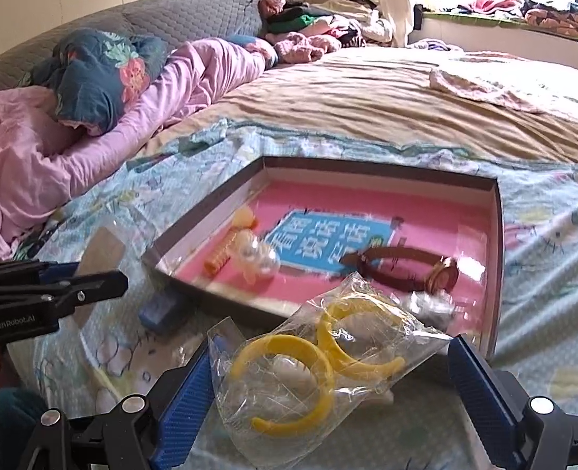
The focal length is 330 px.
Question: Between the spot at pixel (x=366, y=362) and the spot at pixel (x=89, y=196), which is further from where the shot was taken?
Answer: In terms of distance to the camera, between the spot at pixel (x=89, y=196) and the spot at pixel (x=366, y=362) the larger belongs to the spot at pixel (x=89, y=196).

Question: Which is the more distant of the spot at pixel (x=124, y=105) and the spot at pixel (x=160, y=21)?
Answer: Of the spot at pixel (x=124, y=105) and the spot at pixel (x=160, y=21), the more remote from the camera is the spot at pixel (x=160, y=21).

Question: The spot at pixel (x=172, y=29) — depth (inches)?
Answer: The estimated depth of the spot at pixel (x=172, y=29) from the camera is 56.3 inches.

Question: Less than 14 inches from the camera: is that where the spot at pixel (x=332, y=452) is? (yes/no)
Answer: Yes.

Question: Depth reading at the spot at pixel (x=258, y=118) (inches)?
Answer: The range from the camera to the spot at pixel (x=258, y=118) is 28.9 inches.

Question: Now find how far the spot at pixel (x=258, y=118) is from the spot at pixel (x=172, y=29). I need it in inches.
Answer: The direct distance between the spot at pixel (x=172, y=29) and the spot at pixel (x=258, y=118) works out to 48.8 inches.

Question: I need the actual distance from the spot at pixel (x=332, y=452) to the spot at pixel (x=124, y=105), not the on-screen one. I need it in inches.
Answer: The direct distance between the spot at pixel (x=332, y=452) and the spot at pixel (x=124, y=105) works out to 30.9 inches.

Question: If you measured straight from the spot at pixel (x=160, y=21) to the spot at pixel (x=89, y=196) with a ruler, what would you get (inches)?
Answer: In the real scene, the spot at pixel (x=160, y=21) and the spot at pixel (x=89, y=196) are separated by 53.6 inches, point to point.

